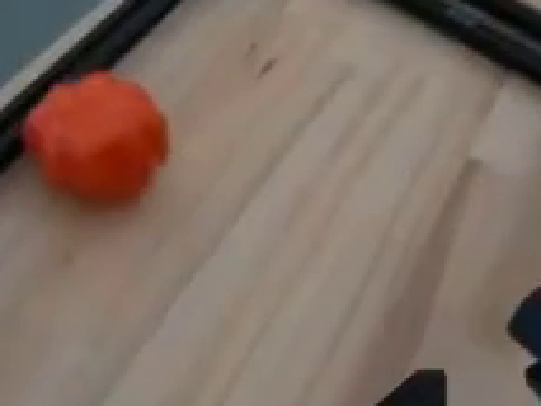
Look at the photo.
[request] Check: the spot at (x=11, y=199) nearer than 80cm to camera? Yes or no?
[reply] Yes
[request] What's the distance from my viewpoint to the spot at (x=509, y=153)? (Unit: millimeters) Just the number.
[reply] 639
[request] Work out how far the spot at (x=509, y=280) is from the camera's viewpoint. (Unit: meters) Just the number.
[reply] 0.564
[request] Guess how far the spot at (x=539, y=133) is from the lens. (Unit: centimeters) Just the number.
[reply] 65.9
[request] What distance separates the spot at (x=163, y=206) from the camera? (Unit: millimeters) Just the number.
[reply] 554
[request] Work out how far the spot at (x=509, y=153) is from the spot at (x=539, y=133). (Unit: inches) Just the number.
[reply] 1.7
